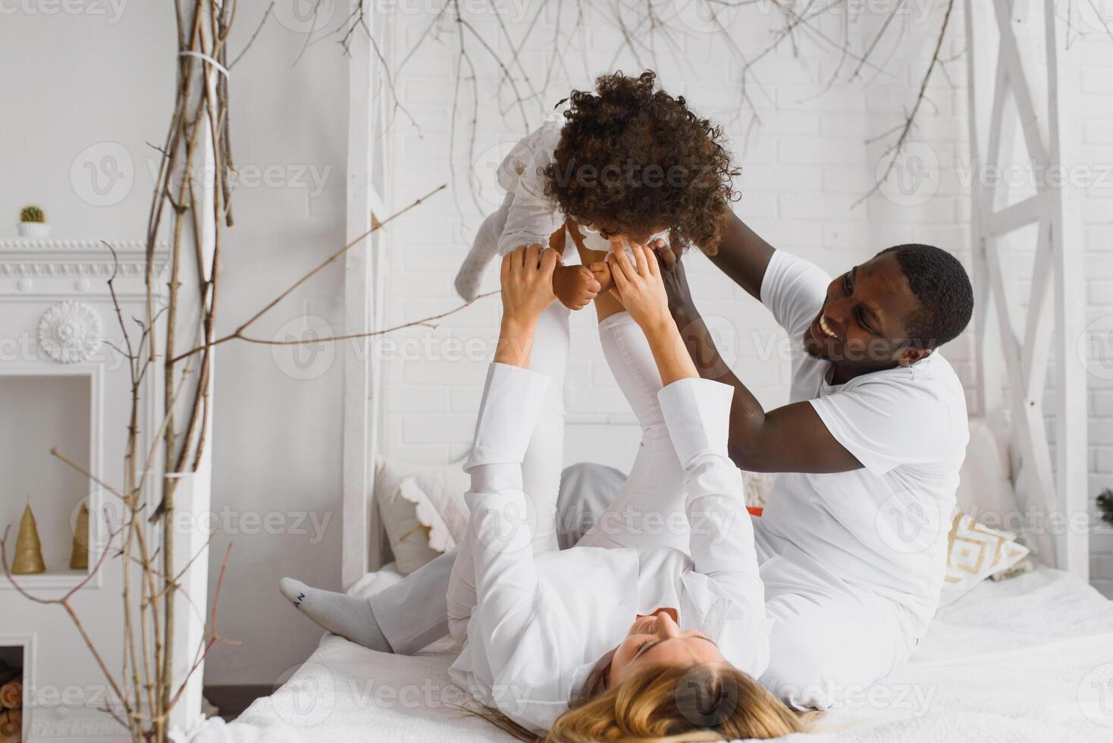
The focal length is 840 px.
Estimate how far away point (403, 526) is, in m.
2.22
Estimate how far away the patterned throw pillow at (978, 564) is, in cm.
216.6
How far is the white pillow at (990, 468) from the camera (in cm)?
252.0
